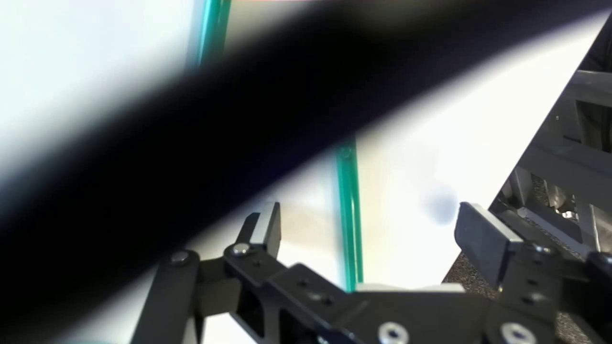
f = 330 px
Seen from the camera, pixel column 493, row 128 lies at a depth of 0.143 m.
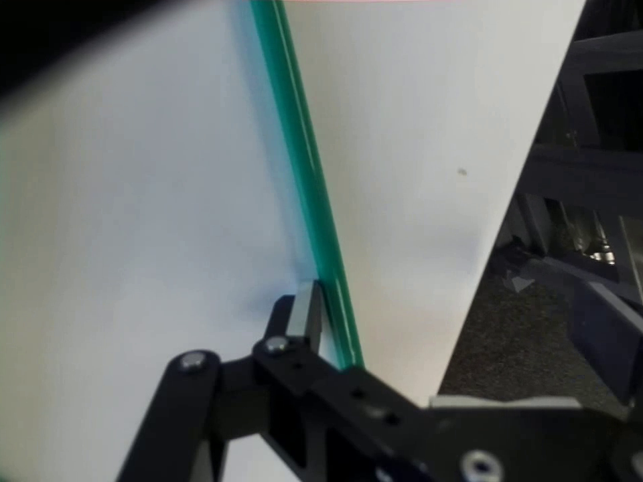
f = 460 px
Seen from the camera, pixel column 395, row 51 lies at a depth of 0.144 m.
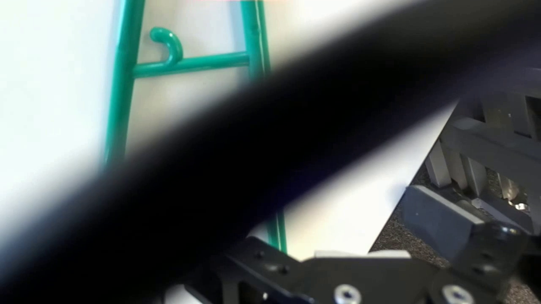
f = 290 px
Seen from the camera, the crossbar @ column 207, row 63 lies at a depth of 0.122 m.
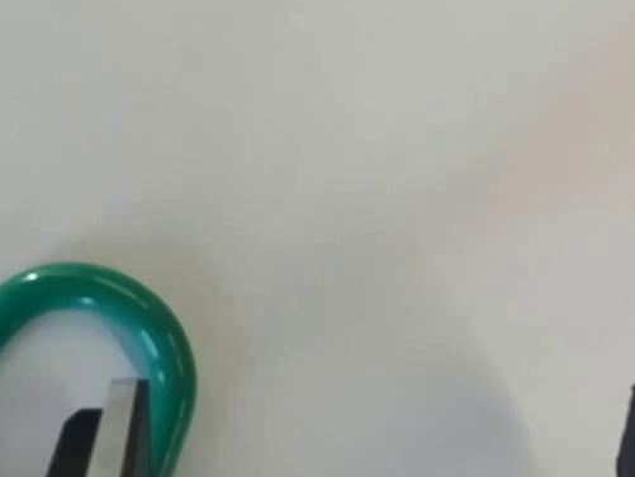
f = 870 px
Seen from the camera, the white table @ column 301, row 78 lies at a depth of 0.171 m.
